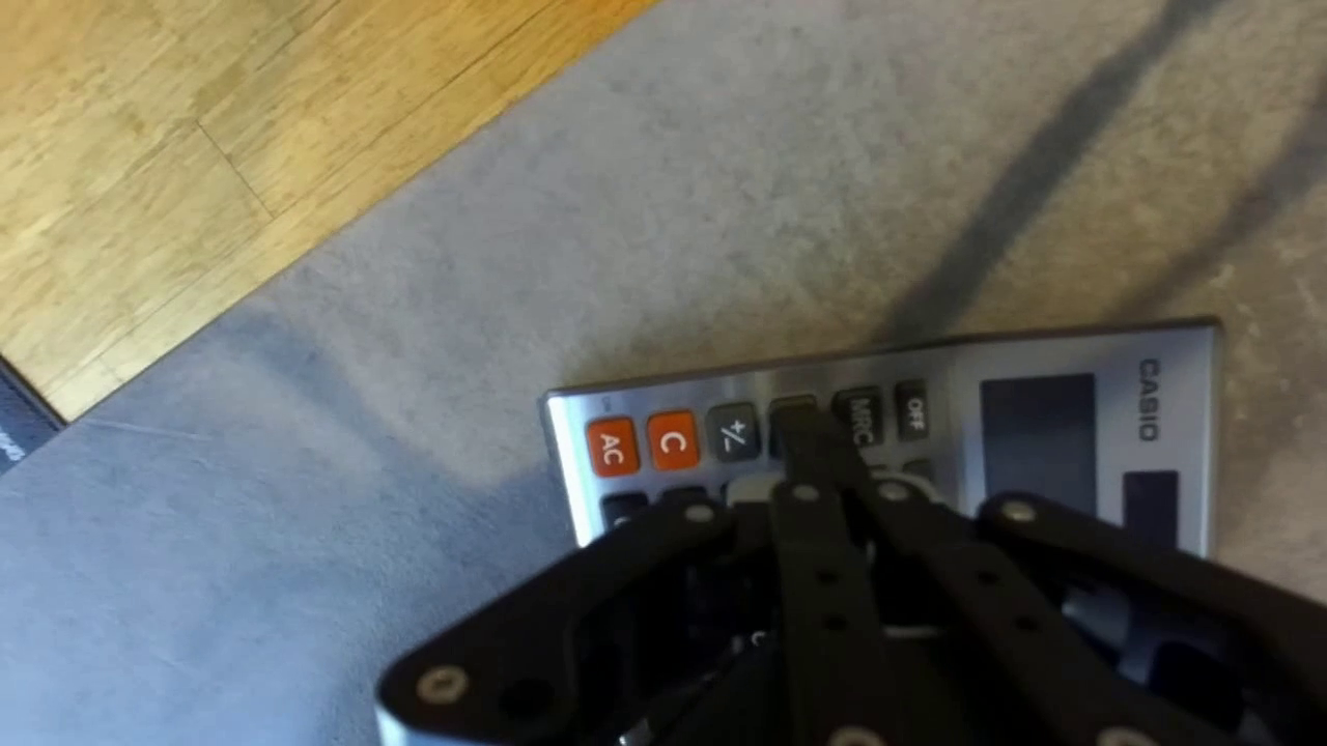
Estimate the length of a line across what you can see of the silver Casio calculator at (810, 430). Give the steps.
Real size ≈ 14.4 cm
Opposite edges: (545, 427), (1215, 437)
Size in pixels = sqrt((1215 - 545)^2 + (437 - 427)^2) = 670 px
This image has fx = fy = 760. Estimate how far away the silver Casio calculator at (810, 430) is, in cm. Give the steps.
Distance from the camera = focal length * real size / size in pixels = 760 * 14.4 / 670 = 16.3 cm
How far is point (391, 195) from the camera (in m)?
0.17
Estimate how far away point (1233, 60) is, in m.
0.16
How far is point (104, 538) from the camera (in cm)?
19.9
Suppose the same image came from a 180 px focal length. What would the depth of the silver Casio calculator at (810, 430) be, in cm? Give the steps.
Distance from the camera = focal length * real size / size in pixels = 180 * 14.4 / 670 = 3.9 cm
